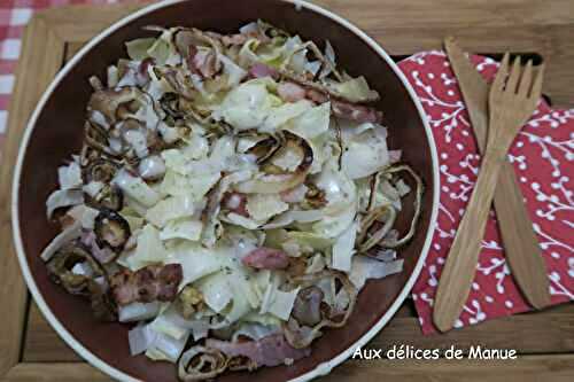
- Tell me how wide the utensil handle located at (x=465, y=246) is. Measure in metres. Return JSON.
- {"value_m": 0.015}
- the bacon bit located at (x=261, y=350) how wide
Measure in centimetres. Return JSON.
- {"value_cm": 1.6}
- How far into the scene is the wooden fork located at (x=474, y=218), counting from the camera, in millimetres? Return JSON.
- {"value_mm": 492}
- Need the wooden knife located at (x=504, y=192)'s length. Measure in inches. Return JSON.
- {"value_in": 6.6}
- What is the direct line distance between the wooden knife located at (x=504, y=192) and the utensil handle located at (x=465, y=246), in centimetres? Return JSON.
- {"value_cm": 4.4}
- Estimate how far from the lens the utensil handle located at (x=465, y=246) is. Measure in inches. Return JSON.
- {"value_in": 19.1}
